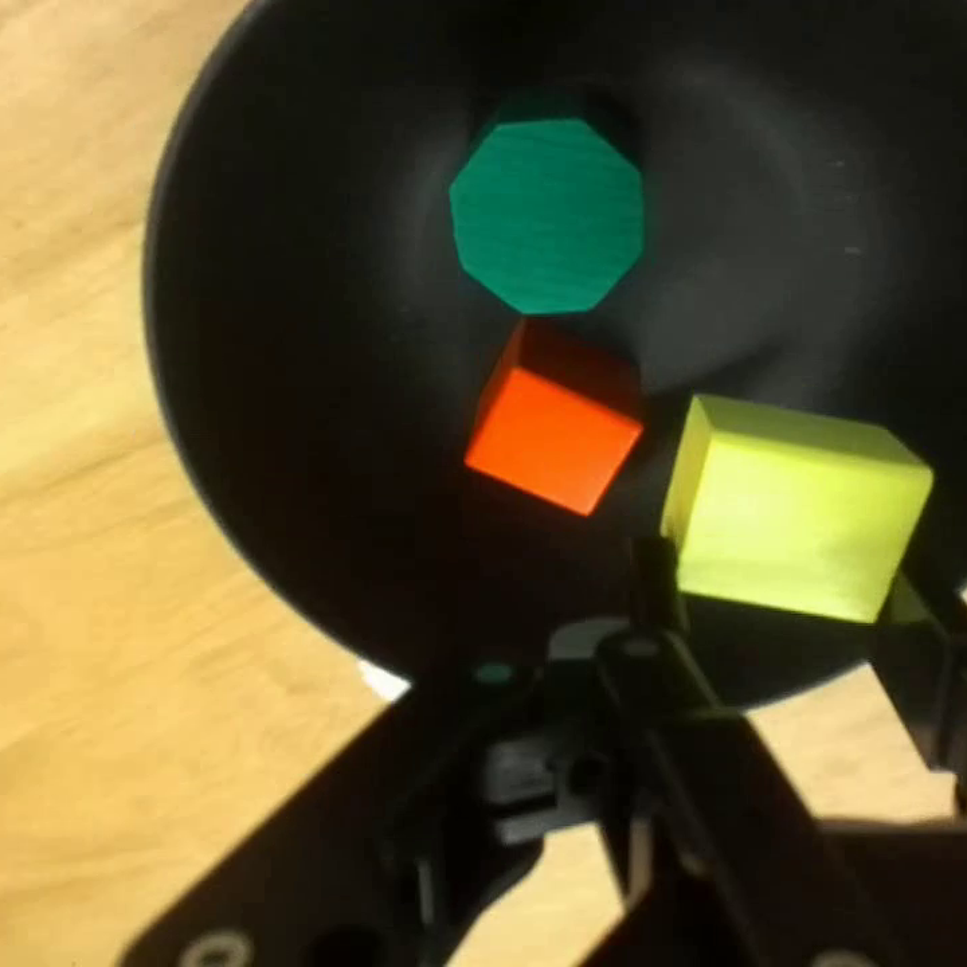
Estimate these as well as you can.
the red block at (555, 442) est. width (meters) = 0.03
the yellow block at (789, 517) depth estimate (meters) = 0.15
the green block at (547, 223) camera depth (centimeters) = 19
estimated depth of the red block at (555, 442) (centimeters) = 22
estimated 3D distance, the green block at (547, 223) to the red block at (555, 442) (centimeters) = 5
